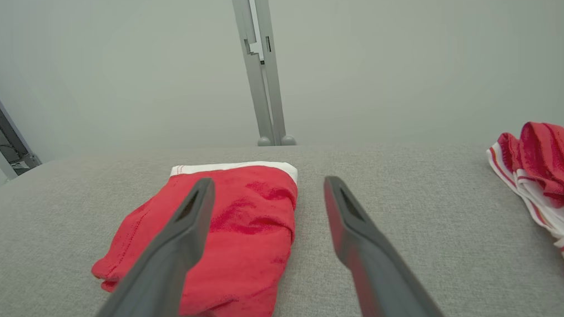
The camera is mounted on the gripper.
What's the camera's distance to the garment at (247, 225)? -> 242 millimetres
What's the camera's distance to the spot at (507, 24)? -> 554 millimetres
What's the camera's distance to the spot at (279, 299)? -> 214 millimetres
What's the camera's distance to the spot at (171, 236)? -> 77 millimetres
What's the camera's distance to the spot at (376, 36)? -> 608 millimetres
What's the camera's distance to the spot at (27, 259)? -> 285 millimetres
